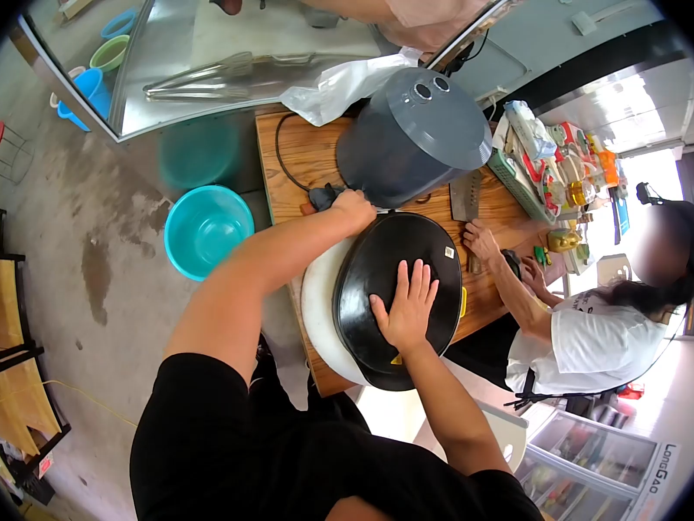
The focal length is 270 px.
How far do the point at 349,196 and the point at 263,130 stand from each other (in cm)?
28.5

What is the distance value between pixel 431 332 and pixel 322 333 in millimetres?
250

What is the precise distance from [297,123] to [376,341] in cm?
51.8

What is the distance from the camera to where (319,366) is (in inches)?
22.11

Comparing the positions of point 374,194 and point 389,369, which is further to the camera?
point 374,194

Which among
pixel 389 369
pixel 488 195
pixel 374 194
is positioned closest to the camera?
pixel 389 369

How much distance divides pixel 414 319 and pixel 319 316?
191 millimetres

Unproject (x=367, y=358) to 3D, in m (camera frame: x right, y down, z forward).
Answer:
(0.039, 0.180, 0.469)

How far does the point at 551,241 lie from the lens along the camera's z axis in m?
0.846

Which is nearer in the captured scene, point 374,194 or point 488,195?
point 374,194

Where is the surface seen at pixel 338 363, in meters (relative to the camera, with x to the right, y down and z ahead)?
(-0.017, 0.220, 0.542)

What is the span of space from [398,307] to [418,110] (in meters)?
0.342

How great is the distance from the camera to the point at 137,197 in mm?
1009

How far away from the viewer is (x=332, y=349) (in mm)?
536

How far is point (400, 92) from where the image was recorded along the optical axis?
14.65 inches

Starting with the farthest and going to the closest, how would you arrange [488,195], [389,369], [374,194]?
[488,195]
[374,194]
[389,369]

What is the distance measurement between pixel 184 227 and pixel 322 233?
85.4cm

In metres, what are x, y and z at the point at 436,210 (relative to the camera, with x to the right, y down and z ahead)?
(0.249, -0.140, 0.707)

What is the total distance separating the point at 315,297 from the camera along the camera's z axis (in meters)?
0.524

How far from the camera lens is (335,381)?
1.833ft

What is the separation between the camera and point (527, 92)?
2.662 feet

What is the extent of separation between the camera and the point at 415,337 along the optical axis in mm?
434
